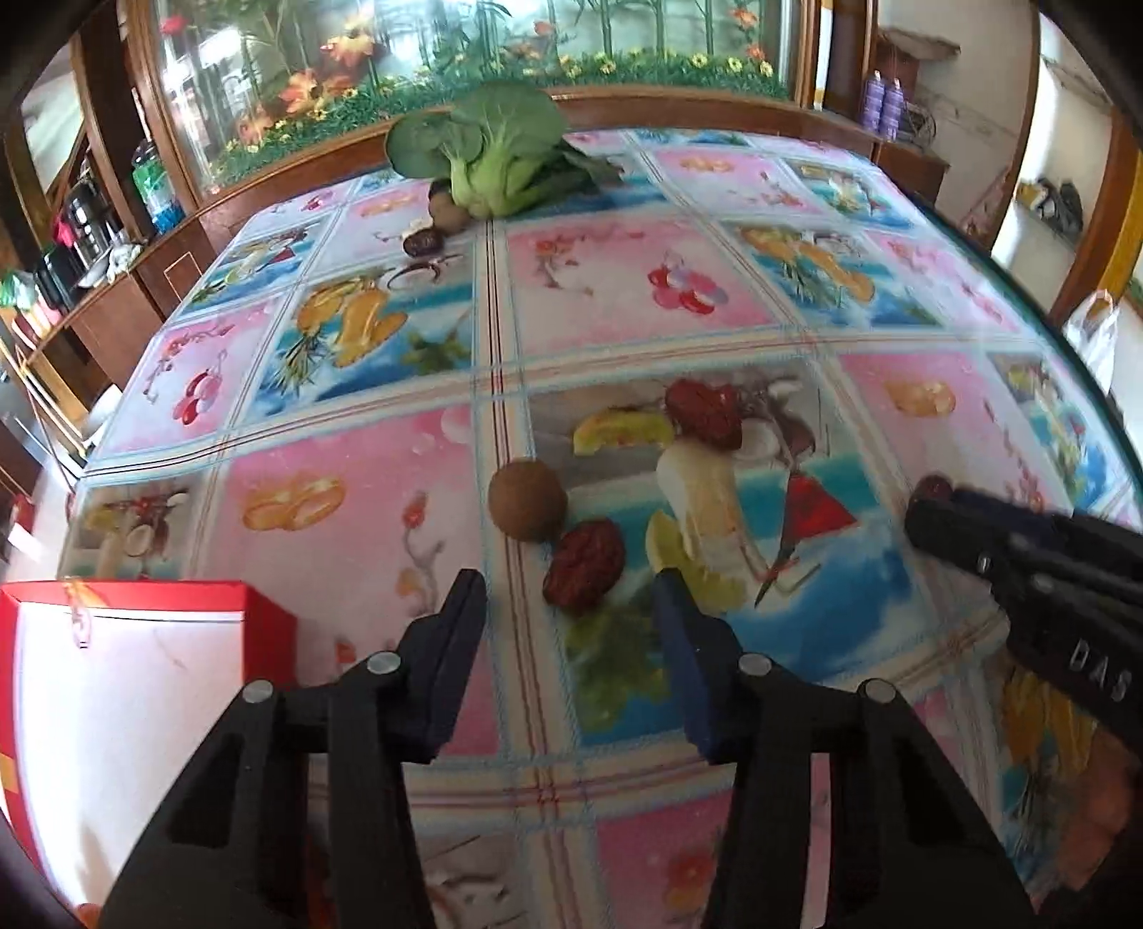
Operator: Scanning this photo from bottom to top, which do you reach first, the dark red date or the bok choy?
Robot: The dark red date
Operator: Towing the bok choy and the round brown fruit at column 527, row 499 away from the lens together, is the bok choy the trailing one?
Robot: No
